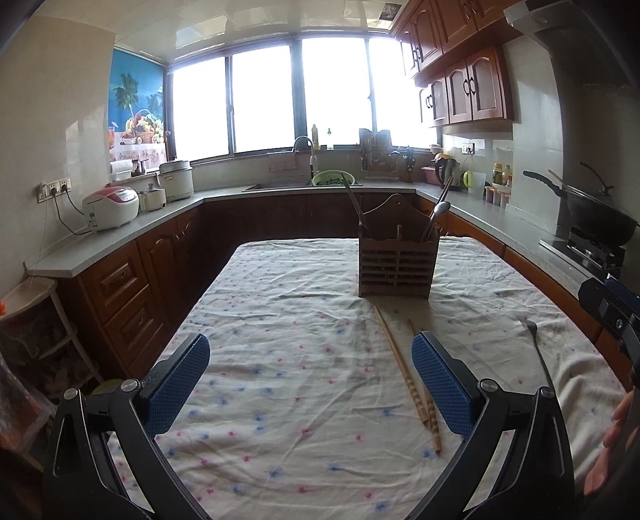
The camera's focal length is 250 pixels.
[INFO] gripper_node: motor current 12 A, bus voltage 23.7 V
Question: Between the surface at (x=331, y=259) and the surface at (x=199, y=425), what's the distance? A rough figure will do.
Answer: The vector from the surface at (x=331, y=259) to the surface at (x=199, y=425) has a length of 48 centimetres.

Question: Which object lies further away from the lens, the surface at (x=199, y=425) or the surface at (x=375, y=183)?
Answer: Looking at the surface at (x=199, y=425) and the surface at (x=375, y=183), the one further back is the surface at (x=375, y=183).

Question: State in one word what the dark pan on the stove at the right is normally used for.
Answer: Cooking

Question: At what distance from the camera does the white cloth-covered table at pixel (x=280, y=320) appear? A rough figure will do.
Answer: The white cloth-covered table at pixel (x=280, y=320) sits 41 centimetres from the camera.

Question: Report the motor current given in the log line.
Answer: The motor current is 12 A.

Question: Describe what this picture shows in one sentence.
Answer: A gripper with blue pads reaches over a table covered with a patterned white cloth in a kitchen with reddish-brown cabinets and bright windows.

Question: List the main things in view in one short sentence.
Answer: There is a cloth-covered table with a utensil holder, chopsticks and a spoon, plus wooden cabinets, a rice cooker, a wok on a stove, windows and two gripper jaws.

